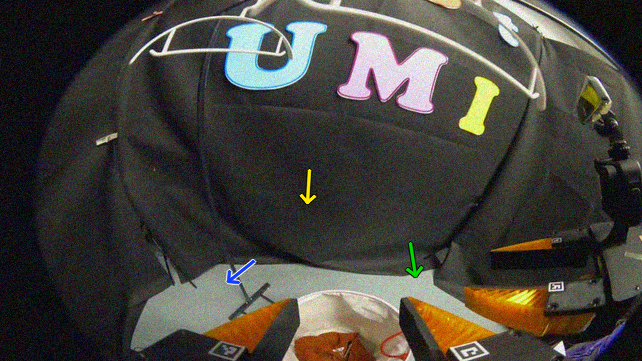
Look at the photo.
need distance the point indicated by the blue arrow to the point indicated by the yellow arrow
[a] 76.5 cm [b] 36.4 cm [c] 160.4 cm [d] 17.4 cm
[a]
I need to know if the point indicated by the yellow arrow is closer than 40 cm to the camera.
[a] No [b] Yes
[a]
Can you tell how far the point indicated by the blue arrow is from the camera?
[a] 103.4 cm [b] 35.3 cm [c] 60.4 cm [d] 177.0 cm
[a]
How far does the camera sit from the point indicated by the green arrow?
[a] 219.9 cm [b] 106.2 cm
[b]
